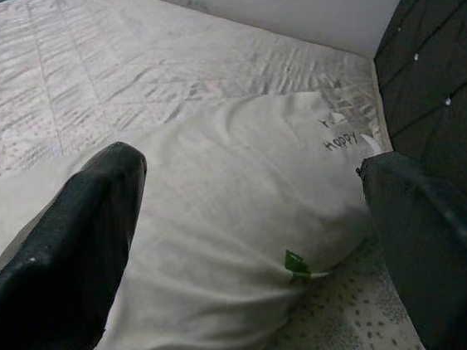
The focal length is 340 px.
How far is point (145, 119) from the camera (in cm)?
69.4
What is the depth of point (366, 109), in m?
0.899
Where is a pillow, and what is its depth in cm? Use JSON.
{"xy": [255, 208], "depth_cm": 35.3}
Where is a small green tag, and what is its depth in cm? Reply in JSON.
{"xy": [295, 263], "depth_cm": 34.8}
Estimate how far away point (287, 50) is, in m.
1.128
